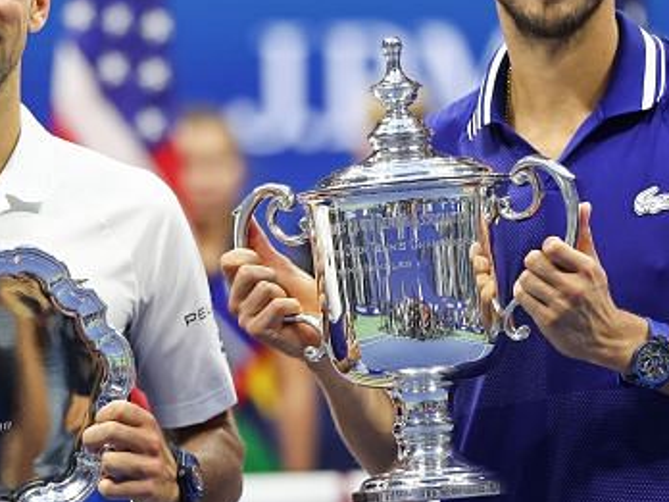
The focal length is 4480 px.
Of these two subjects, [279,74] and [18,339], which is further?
[279,74]

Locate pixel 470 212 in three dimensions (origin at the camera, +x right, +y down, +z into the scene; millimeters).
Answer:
(165, -47, 5464)

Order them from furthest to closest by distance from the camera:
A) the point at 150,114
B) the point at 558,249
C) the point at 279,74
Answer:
the point at 279,74 > the point at 150,114 > the point at 558,249

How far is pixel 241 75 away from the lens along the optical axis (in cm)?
1923

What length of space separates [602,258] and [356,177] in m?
0.33

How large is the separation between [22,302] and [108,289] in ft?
0.46

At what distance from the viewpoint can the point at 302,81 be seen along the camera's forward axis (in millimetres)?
19152

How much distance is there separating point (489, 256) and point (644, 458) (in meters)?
0.32

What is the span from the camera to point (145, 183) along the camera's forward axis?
18.8ft

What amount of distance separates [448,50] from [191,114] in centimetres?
452

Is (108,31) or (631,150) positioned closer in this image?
(631,150)

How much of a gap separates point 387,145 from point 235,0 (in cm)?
1369

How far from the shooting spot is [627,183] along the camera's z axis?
5.45 metres

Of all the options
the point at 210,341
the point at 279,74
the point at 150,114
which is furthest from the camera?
the point at 279,74

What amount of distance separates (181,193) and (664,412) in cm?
900

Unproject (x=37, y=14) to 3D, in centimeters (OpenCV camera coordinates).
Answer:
(-38, -30, 572)

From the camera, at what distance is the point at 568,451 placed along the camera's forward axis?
5.41 meters

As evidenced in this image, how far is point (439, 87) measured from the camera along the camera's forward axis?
18.7 meters

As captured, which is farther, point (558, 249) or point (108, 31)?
point (108, 31)

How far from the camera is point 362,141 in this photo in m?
18.4

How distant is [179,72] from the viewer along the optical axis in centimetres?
1918

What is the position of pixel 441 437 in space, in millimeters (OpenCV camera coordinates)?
(130, 227, 5453)

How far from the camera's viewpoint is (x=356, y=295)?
5.60 metres
